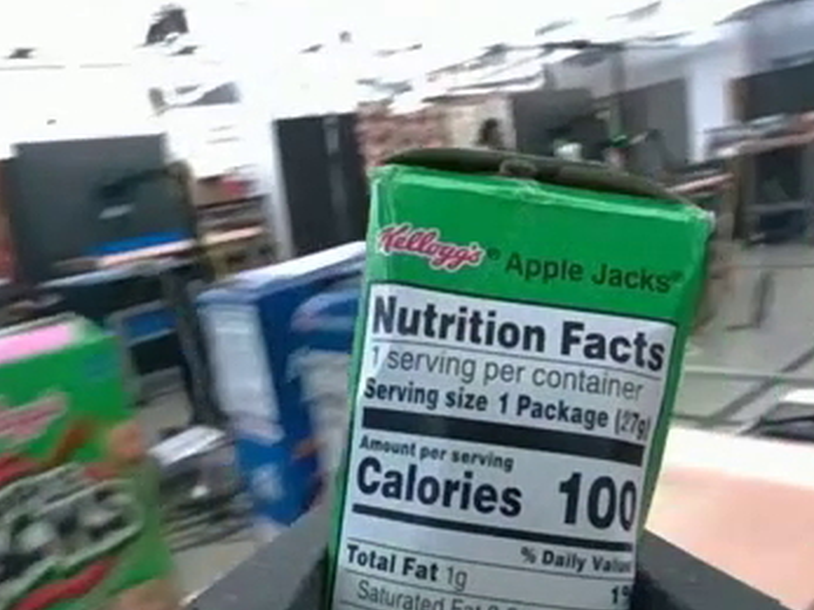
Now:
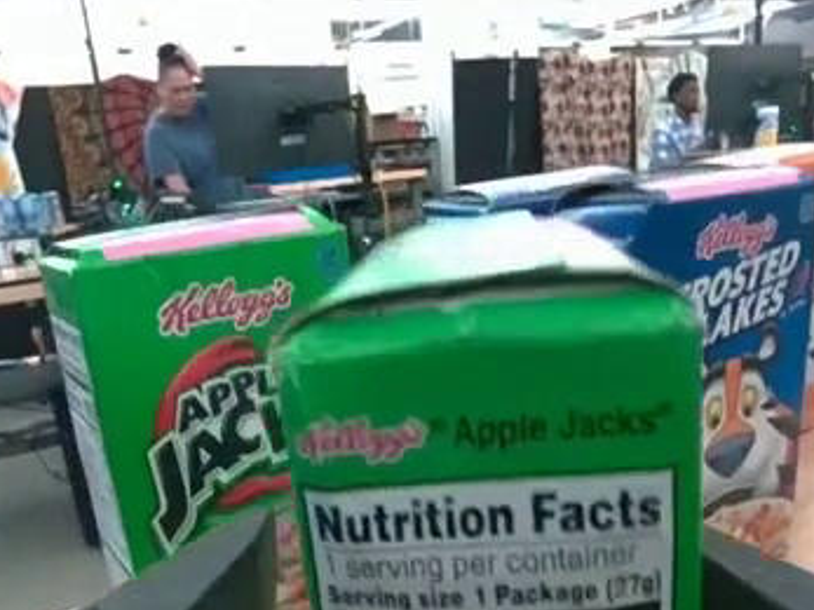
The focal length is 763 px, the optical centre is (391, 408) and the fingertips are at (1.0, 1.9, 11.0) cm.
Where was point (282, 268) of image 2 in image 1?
[52, 380]
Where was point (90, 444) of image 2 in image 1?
out of view
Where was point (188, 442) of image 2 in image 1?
out of view
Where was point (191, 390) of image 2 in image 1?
out of view
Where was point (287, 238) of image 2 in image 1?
[53, 352]
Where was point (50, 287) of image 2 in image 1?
out of view
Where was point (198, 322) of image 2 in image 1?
out of view
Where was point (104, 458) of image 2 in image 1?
out of view
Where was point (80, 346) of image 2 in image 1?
out of view
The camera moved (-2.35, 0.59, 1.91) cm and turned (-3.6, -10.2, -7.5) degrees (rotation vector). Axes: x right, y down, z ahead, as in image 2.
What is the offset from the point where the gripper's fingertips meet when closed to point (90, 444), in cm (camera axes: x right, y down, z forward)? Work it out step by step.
Match in image 1: out of view, so can't triangulate
Depth ≈ 18.8 cm
Right of the camera = (x − centre x) × depth ÷ focal length = (90 − 391) × 18.8 ÷ 763 = -7.4 cm
Down from the camera = (y − centre y) × depth ÷ focal length = (444 − 408) × 18.8 ÷ 763 = 0.9 cm
Offset = (right, down, depth) − fingertips = (-7.4, 0.9, 18.8) − (1.0, 1.9, 11.0) = (-8.4, -1.0, 7.8) cm
If I closed now, would that point be between the fingertips? no
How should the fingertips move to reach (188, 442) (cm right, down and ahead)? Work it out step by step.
Match in image 1: out of view, so can't triangulate
Depth ≈ 19.0 cm
Right of the camera = (x − centre x) × depth ÷ focal length = (188 − 391) × 19.0 ÷ 763 = -5.1 cm
Down from the camera = (y − centre y) × depth ÷ focal length = (442 − 408) × 19.0 ÷ 763 = 0.8 cm
Offset = (right, down, depth) − fingertips = (-5.1, 0.8, 19.0) − (1.0, 1.9, 11.0) = (-6.1, -1.1, 8.0) cm
If I closed now, would that point be between the fingertips? no
